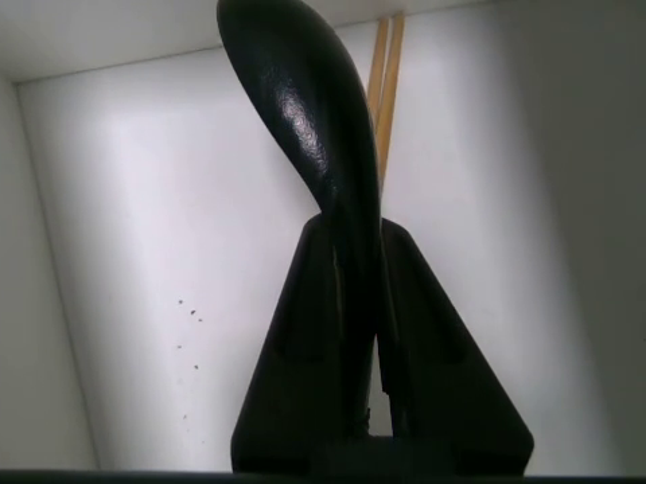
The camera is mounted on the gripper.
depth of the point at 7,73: 7.1 inches
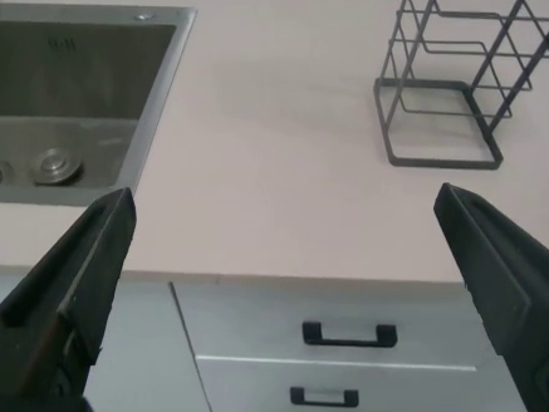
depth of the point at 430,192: 16.0 inches
